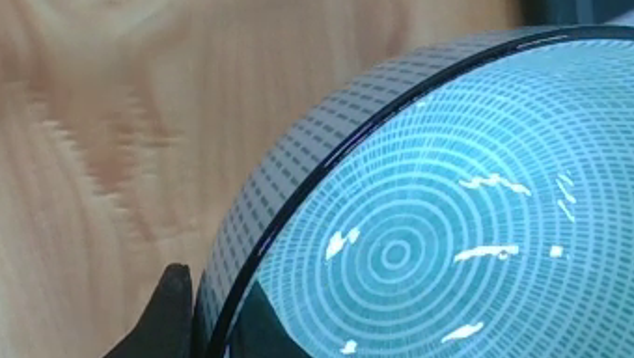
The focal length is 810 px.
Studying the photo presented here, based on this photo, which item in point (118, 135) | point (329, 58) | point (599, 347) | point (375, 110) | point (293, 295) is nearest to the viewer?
point (375, 110)

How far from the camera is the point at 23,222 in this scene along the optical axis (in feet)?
0.67

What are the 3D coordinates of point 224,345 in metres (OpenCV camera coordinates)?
(-0.012, 0.022, 0.105)

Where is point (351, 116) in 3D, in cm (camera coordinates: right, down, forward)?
(0.4, -0.8, 11.1)

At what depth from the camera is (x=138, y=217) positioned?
0.22m

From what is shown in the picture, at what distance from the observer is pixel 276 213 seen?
0.10m

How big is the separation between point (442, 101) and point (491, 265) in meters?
0.04

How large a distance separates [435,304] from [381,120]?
0.07m

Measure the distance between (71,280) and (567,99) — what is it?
136 mm

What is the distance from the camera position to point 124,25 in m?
0.20

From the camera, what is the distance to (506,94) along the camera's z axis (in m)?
0.15

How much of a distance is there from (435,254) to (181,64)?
0.294 feet

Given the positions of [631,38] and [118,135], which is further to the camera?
[118,135]

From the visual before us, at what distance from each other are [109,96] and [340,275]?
8.7 cm

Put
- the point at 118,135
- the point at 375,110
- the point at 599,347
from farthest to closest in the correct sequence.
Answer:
the point at 118,135 > the point at 599,347 > the point at 375,110

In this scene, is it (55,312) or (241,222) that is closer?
(241,222)

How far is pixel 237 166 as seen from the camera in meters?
0.23

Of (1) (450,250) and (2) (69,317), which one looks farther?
(2) (69,317)

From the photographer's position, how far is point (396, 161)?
15.2 cm

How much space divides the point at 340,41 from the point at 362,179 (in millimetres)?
96

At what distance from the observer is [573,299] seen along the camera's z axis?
0.17 meters

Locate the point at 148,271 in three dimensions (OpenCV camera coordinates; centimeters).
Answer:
(-4.8, 2.6, 22.5)

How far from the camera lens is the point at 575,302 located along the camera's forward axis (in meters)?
0.17
